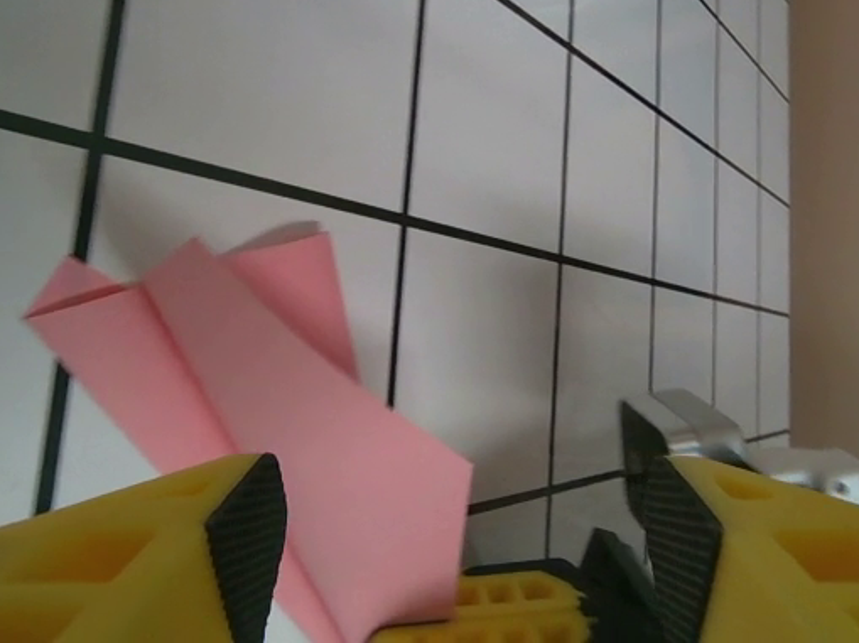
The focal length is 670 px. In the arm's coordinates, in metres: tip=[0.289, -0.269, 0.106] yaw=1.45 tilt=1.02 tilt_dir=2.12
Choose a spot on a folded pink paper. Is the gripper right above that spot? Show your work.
Folded pink paper: pixel (240, 390)
Spot straight below the gripper: (134, 413)
Offset right in the picture ~ 0.027 m
Offset up in the picture ~ 0.003 m
Picture right, in the arm's axes = (cos(yaw), sin(yaw)) = (cos(1.45), sin(1.45)) = (0.121, 0.993)
Picture up, in the arm's axes = (-sin(yaw), cos(yaw)) = (-0.993, 0.121)
Move = offset right * picture right + offset up * picture up = 0.027 * (0.121, 0.993) + 0.003 * (-0.993, 0.121) = (0.000, 0.027) m
Target = tip + move = (0.289, -0.269) + (0.000, 0.027) = (0.289, -0.242) m
Length of the move = sqrt(0.000**2 + 0.027**2) = 0.027 m
Lined up (within 0.02 m)? 0.027 >= 0.02, so no
